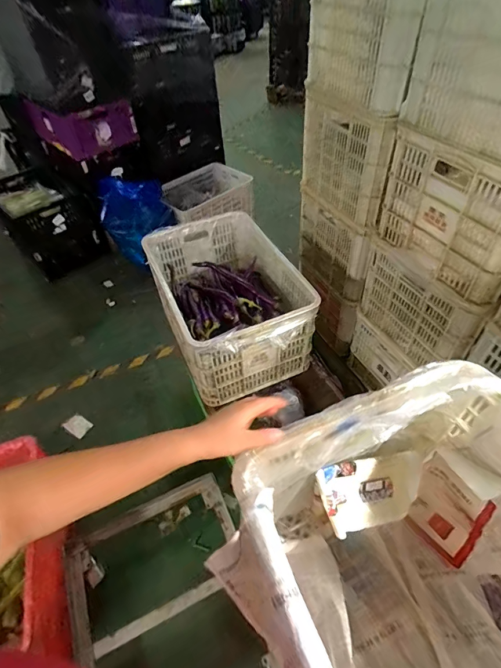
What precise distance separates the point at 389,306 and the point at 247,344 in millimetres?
491

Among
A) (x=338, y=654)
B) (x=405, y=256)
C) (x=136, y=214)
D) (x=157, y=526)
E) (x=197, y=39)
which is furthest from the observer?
(x=136, y=214)

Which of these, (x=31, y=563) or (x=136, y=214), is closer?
(x=31, y=563)

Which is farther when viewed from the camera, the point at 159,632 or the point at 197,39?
the point at 197,39

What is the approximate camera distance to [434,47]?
2.429ft

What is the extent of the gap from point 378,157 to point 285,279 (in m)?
0.457

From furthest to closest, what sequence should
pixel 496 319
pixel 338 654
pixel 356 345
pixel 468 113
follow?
pixel 356 345
pixel 496 319
pixel 468 113
pixel 338 654

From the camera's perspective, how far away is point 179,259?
146.8cm

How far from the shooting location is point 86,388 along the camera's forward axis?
181.6 cm

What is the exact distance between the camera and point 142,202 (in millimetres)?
2067

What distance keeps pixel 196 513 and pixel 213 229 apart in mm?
1075

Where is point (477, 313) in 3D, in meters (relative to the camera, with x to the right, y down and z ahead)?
(0.563, -0.050, 0.904)

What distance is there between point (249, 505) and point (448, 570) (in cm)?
46.1

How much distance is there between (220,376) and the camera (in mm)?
1153

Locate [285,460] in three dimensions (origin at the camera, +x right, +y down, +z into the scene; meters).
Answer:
(0.052, 0.189, 0.545)

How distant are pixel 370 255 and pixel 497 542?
82.6 cm

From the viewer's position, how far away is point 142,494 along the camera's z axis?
1242mm

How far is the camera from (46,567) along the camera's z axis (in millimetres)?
1110

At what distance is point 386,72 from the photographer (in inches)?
33.41

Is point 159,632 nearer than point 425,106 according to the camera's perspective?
No

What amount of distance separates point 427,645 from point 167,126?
2.261m

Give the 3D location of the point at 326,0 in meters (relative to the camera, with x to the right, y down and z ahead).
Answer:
(0.179, -0.790, 0.864)

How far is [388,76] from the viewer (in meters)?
0.848
